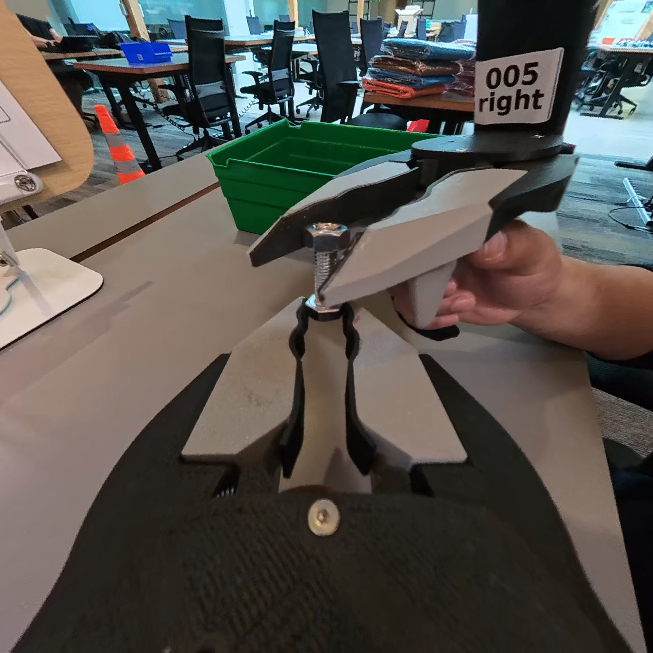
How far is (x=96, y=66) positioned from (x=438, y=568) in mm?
3246

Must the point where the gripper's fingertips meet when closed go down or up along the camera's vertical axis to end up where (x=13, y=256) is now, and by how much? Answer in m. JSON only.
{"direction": "up", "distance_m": 0.065}

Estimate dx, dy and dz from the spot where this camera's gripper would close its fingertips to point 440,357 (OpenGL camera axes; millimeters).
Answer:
(108, -44, -106)

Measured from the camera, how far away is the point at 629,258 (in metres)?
1.729

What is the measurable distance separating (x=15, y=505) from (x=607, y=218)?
10.387 feet

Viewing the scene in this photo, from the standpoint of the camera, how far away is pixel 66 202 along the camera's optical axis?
223.1cm

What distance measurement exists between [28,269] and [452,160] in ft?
1.575

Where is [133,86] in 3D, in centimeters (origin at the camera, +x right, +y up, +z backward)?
(-279.4, 347.4, -396.6)

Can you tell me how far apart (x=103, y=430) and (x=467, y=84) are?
1942 millimetres

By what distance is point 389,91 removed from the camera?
4.542ft

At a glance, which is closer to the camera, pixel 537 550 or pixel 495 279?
pixel 537 550

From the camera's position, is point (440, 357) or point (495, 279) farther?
point (440, 357)

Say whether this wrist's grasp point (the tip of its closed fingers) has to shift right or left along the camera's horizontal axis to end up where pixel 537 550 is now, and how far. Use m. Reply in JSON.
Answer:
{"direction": "right", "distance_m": 0.038}

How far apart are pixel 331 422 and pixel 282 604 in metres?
0.180

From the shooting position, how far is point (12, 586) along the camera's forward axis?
0.153 metres

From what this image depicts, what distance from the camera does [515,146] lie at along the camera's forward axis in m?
0.128

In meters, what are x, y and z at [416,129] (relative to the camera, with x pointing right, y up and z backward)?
(0.572, 1.252, -1.737)

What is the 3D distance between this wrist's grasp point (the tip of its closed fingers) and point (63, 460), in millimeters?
223

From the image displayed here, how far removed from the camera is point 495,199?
0.093 metres

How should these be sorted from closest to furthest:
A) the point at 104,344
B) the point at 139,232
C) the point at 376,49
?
the point at 104,344 → the point at 139,232 → the point at 376,49

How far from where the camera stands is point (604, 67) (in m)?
4.127

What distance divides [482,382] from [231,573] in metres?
0.250

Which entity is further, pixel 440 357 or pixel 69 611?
pixel 440 357

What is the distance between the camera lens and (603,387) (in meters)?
0.329

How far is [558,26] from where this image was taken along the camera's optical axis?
0.379ft

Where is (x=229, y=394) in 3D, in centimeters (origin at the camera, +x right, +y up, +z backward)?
(-2.8, -2.0, -7.9)

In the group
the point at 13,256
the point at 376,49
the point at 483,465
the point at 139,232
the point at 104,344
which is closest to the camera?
the point at 483,465
